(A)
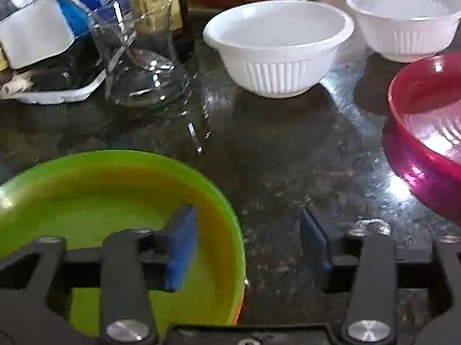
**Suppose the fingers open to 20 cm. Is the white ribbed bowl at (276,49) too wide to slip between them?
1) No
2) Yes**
1

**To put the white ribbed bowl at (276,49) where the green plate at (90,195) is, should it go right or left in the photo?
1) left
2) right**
1

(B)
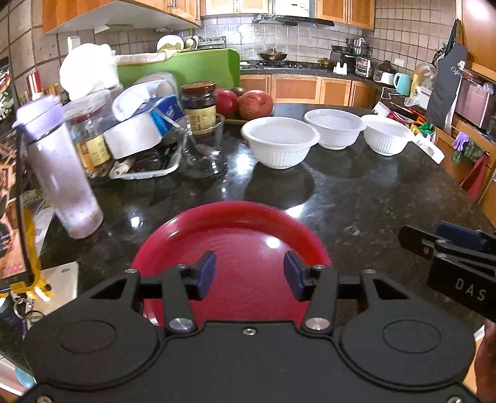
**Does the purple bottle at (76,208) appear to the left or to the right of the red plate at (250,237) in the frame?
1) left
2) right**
1

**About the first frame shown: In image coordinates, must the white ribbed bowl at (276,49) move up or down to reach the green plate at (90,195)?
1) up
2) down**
2

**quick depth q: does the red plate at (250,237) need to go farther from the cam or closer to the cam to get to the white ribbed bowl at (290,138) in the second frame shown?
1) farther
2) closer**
1

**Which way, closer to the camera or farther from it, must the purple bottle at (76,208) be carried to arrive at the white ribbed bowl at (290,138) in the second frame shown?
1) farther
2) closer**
1

